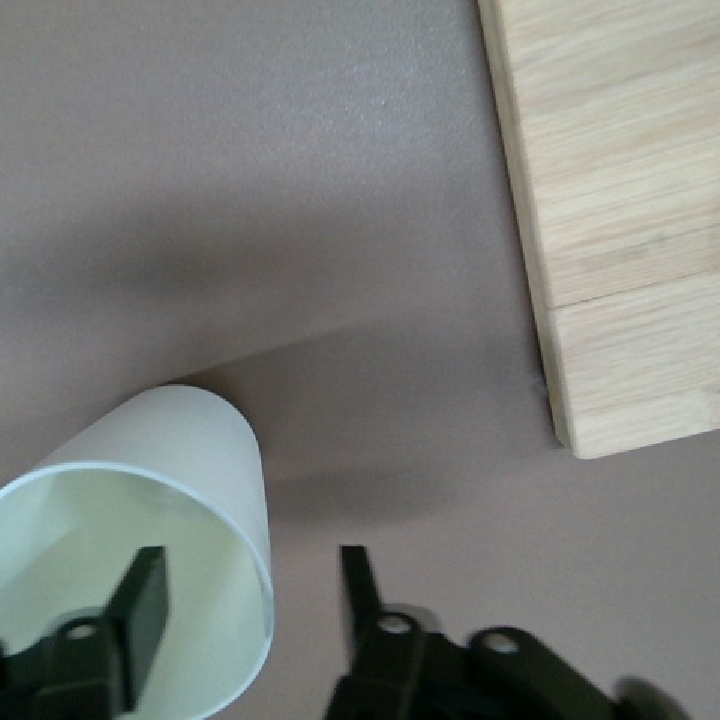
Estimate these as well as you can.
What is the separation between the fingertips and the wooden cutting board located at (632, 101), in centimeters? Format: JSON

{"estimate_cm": 17.0}

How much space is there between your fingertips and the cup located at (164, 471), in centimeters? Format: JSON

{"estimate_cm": 5.4}

